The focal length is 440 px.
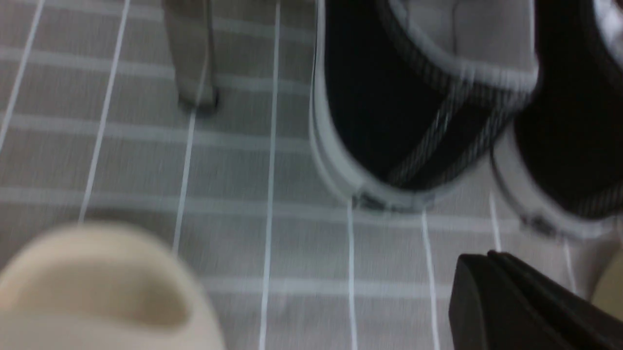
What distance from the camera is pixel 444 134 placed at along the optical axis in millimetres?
146

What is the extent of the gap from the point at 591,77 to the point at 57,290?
0.226 metres

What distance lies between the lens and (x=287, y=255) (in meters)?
0.241

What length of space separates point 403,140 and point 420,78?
26mm

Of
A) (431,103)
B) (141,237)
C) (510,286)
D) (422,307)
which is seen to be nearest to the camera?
(510,286)

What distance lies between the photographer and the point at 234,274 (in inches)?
9.09

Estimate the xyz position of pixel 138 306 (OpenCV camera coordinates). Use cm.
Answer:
(-7.6, 5.5, 19.3)

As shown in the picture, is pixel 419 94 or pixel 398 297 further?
pixel 398 297

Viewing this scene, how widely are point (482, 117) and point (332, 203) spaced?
5.19 inches

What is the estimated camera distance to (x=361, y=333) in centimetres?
23.5

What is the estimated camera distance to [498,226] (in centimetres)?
27.8

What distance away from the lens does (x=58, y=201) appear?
225 mm

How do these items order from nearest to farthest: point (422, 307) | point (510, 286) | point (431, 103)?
1. point (510, 286)
2. point (431, 103)
3. point (422, 307)

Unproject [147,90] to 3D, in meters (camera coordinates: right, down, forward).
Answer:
(-0.097, -0.053, 0.258)

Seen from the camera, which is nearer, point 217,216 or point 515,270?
point 515,270

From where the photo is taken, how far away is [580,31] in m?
0.162

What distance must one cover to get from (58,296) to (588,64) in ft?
0.747

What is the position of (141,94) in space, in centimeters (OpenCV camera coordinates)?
(-10.0, -5.0, 25.6)

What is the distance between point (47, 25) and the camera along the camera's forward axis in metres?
0.259

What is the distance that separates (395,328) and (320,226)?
69 mm

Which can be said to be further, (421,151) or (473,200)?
(473,200)

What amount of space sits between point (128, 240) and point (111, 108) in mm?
90

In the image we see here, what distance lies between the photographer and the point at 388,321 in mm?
240
